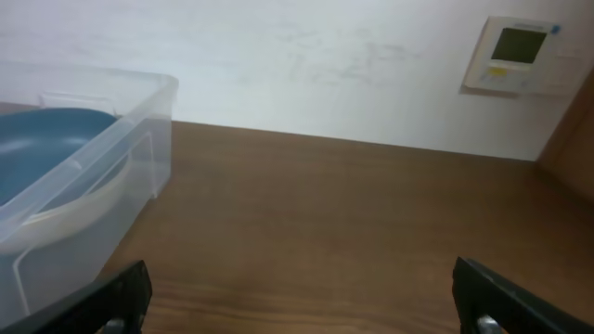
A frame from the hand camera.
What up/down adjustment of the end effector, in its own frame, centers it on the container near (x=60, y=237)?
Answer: down by 61 mm
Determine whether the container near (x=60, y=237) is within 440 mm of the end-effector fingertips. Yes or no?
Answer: yes
